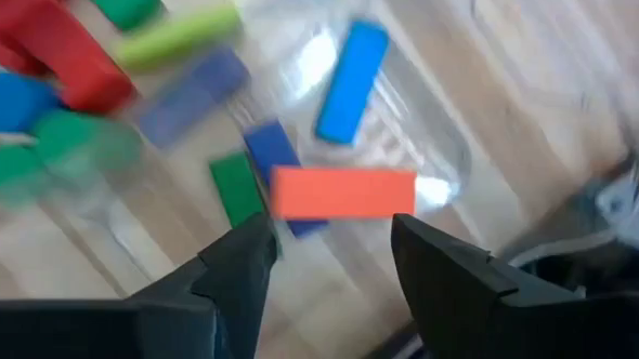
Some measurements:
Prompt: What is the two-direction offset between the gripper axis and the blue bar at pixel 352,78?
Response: Right: 22 millimeters, up: 30 millimeters

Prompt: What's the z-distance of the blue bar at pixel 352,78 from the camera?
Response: 224 millimeters

